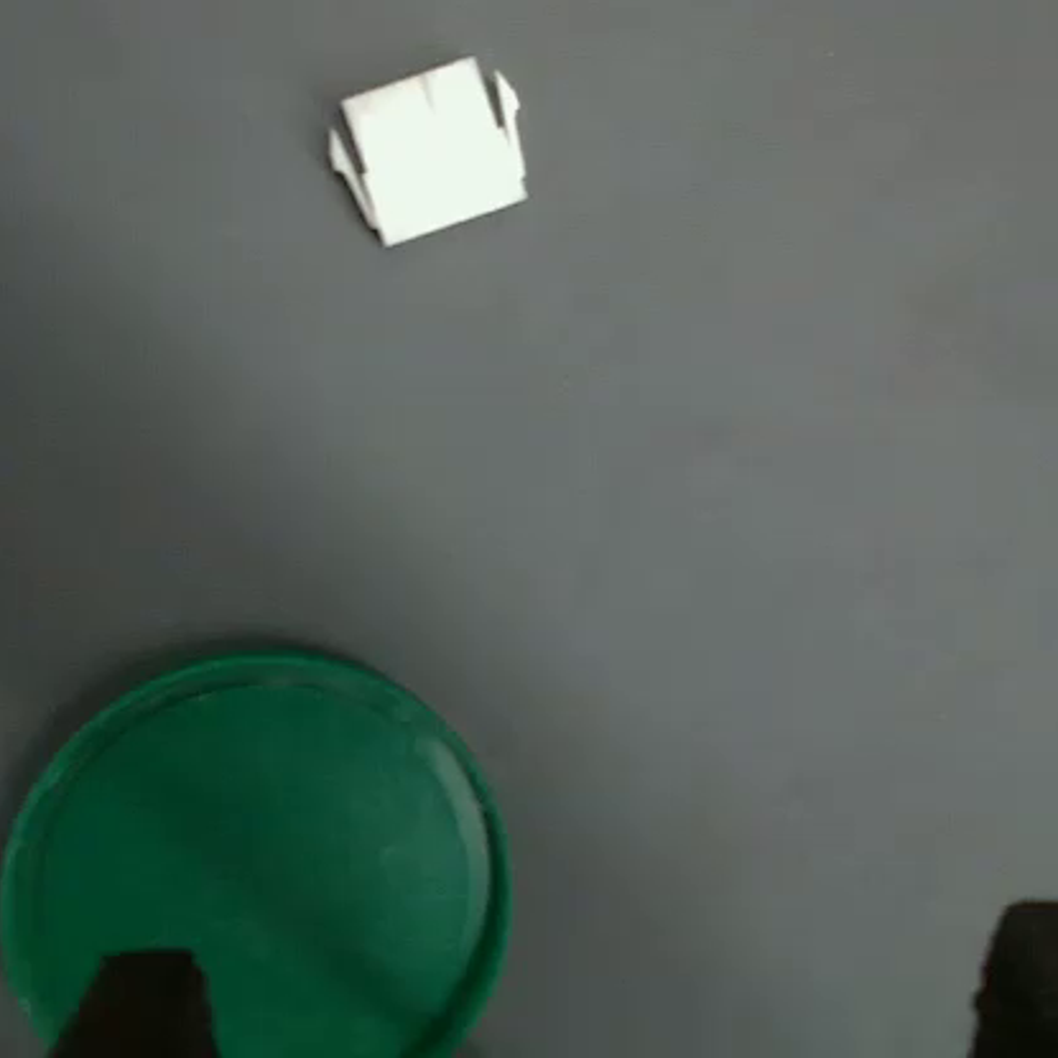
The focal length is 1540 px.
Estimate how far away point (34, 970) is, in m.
0.273
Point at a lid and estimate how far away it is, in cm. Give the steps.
Position in the image: (253, 852)
Endpoints: (3, 852), (506, 852)
Size in pixels = 506 − 3 = 503 px
Real size ≈ 8.7 cm
Distance from the camera = focal length × real size ÷ size in pixels = 1540 × 8.7 ÷ 503 = 26.6 cm
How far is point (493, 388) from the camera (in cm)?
27.3
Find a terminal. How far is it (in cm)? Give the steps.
Position in the image: (432, 151)
Endpoints: (341, 182), (515, 122)
Size in pixels = √((515 − 341)² + (182 − 122)²) = 184 px
Real size ≈ 3.1 cm
Distance from the camera = focal length × real size ÷ size in pixels = 1540 × 3.1 ÷ 184 = 25.9 cm
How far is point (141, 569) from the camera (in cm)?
27.1
